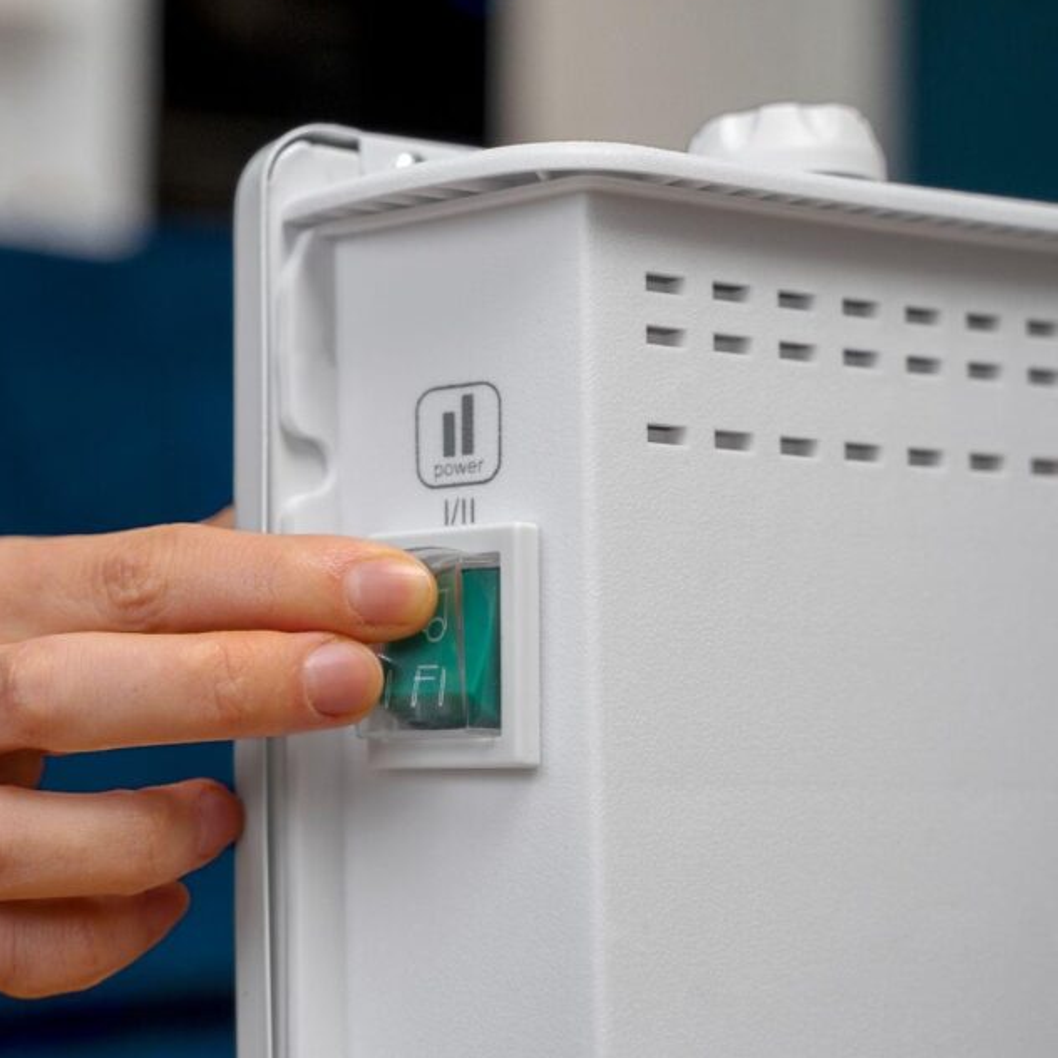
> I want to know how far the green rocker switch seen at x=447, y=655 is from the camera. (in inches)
17.5 in
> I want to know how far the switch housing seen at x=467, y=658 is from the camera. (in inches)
17.4 in
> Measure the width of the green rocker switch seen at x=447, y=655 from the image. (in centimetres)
1.7 cm
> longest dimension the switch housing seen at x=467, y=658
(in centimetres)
3.7 cm
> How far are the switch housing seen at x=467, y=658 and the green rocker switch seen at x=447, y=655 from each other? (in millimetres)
4 mm
